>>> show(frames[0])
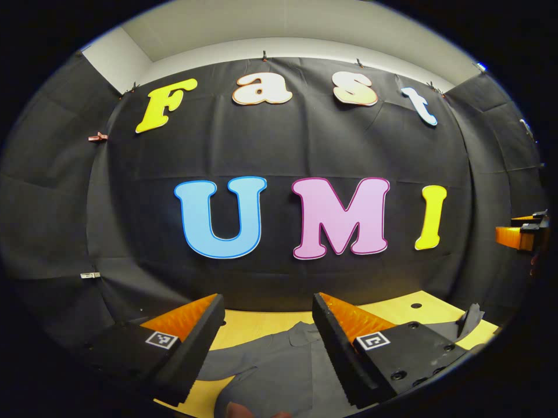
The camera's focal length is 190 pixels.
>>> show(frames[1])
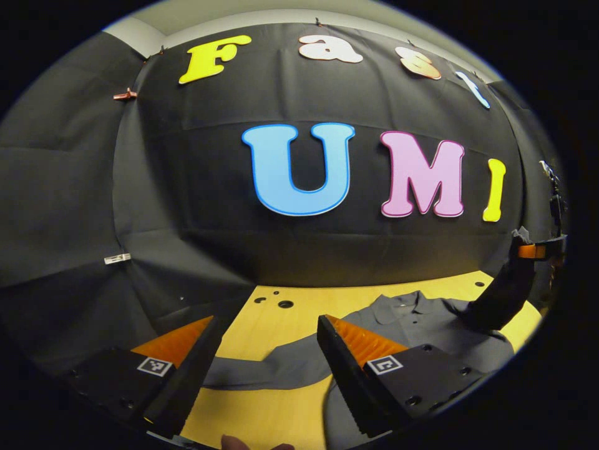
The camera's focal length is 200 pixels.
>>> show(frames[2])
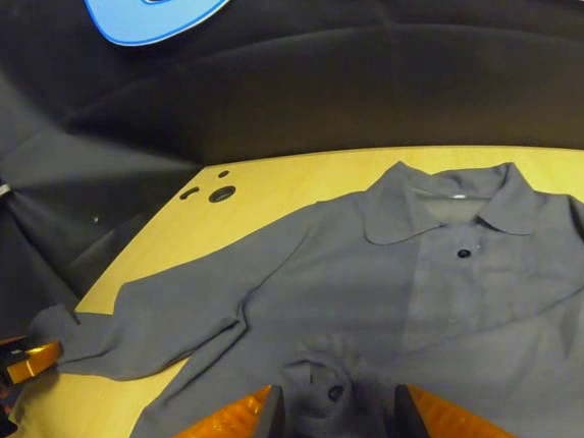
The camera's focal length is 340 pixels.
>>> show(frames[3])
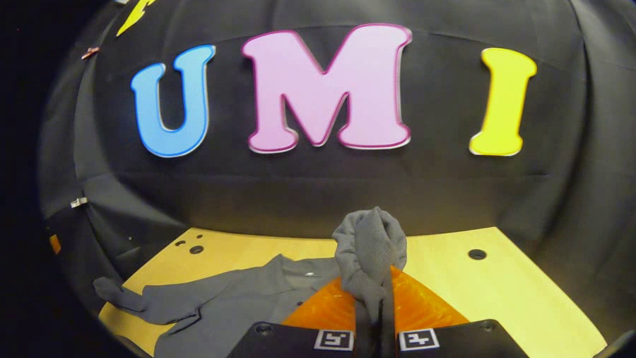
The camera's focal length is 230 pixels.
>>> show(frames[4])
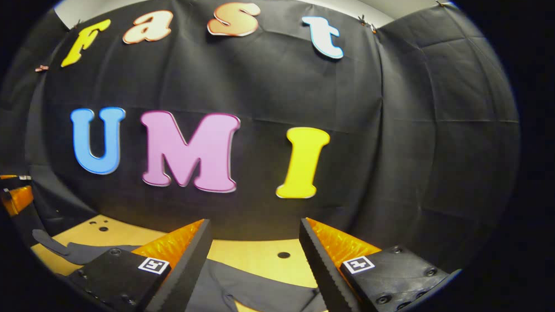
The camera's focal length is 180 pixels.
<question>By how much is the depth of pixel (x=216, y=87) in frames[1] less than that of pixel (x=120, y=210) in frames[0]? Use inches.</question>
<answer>4.2 inches</answer>
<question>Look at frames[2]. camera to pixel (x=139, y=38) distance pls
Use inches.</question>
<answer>15.3 inches</answer>
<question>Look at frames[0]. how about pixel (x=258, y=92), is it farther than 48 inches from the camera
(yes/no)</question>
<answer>no</answer>
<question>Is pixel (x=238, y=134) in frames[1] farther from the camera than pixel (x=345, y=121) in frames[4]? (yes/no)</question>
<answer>no</answer>
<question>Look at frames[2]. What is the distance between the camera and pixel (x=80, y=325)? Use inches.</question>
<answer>15.4 inches</answer>
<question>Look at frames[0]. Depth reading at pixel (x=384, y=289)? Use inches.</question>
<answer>25.6 inches</answer>
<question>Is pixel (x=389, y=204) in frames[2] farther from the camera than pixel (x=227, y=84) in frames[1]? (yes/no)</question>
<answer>no</answer>
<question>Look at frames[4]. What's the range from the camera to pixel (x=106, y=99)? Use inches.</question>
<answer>16.1 inches</answer>
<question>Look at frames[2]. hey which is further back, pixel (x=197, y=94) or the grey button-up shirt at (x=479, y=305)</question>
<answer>pixel (x=197, y=94)</answer>
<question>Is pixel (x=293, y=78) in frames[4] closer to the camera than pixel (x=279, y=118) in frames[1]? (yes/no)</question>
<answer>no</answer>
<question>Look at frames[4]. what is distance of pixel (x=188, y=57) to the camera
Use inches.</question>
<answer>19.8 inches</answer>
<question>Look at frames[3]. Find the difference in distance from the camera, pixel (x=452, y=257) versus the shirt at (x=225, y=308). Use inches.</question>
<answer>3.1 inches</answer>
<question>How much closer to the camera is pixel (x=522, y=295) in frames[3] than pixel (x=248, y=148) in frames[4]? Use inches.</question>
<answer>13.3 inches</answer>
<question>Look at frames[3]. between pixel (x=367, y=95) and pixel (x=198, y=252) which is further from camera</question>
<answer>pixel (x=198, y=252)</answer>
